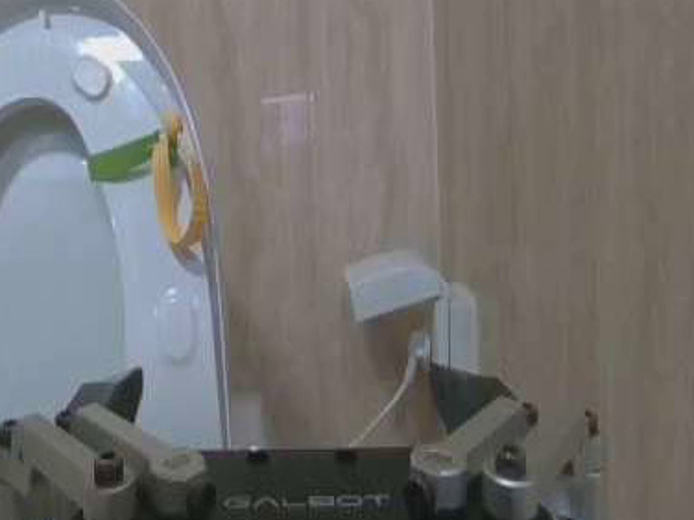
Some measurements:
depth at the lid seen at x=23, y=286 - 0.573m.
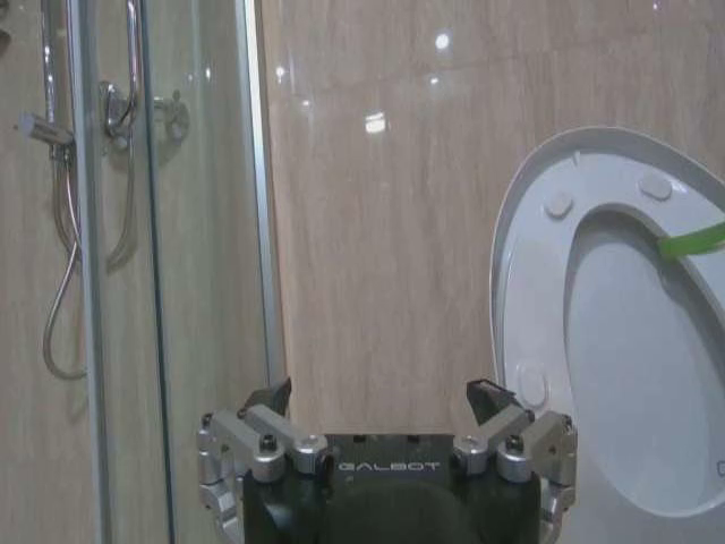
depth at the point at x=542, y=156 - 0.602m.
